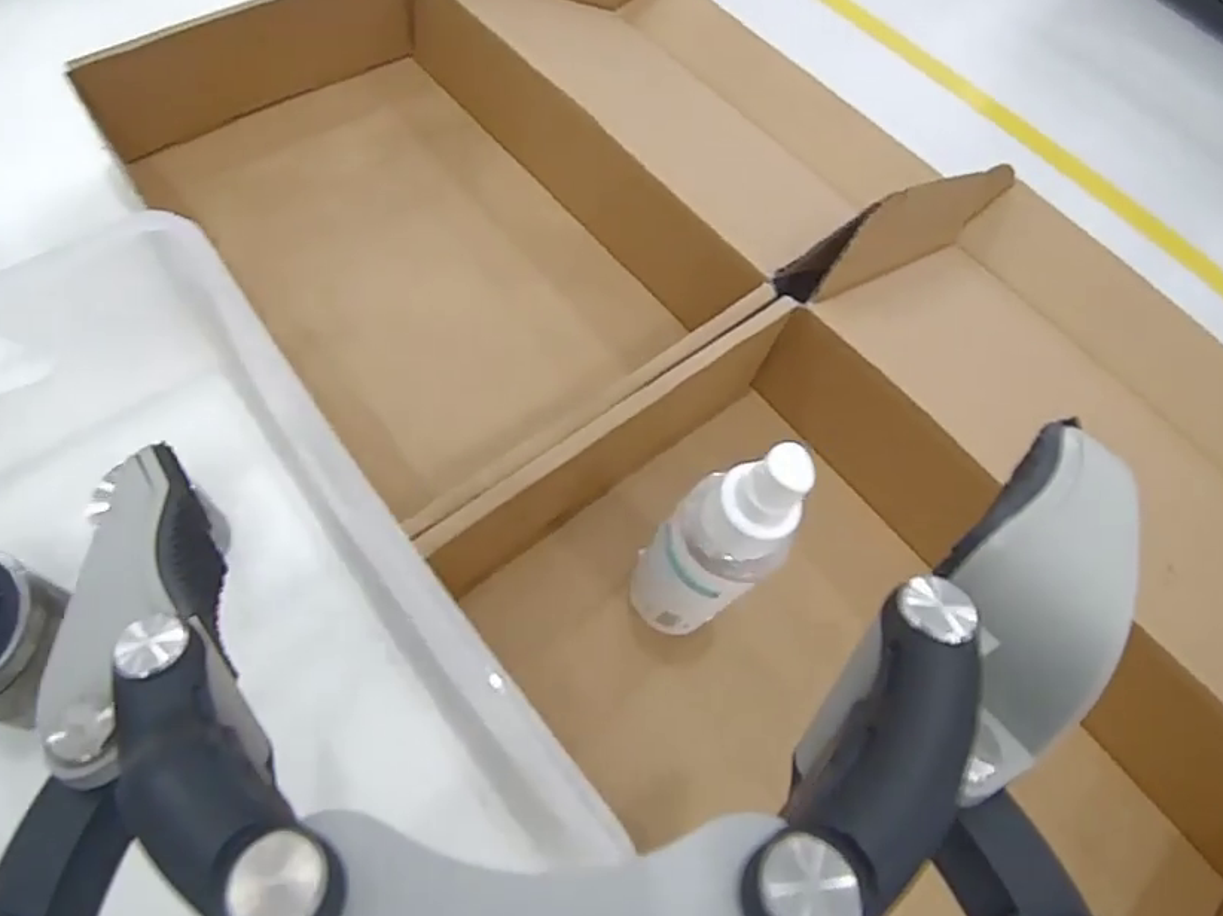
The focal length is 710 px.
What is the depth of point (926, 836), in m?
0.066
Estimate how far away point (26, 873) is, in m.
0.072
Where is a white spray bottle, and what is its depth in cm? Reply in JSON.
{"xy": [719, 537], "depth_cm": 22.7}
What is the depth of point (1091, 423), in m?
0.366
